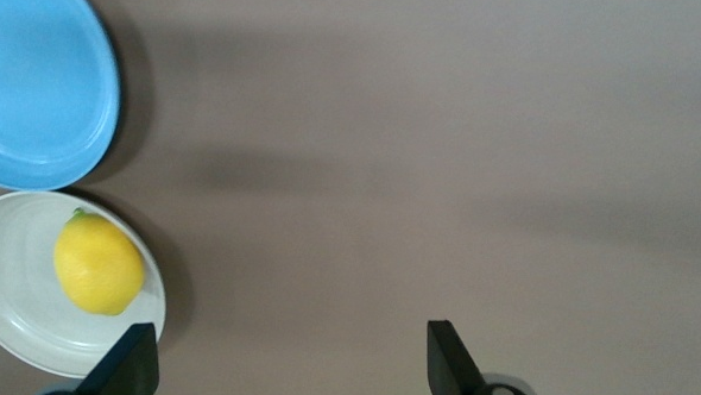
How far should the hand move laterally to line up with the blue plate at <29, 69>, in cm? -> 22.0 centimetres to the left
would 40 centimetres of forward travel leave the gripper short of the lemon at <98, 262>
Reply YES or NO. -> NO
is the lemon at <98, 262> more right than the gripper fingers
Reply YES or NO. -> NO
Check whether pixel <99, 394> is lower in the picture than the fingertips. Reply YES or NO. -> YES
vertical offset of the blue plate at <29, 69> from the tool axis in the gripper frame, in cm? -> 10.8 centimetres up
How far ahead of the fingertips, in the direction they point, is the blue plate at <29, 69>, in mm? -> around 212 millimetres
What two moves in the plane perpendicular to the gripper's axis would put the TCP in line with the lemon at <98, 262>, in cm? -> 16.6 centimetres to the left; 4.3 centimetres down
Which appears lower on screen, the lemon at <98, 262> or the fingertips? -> the fingertips
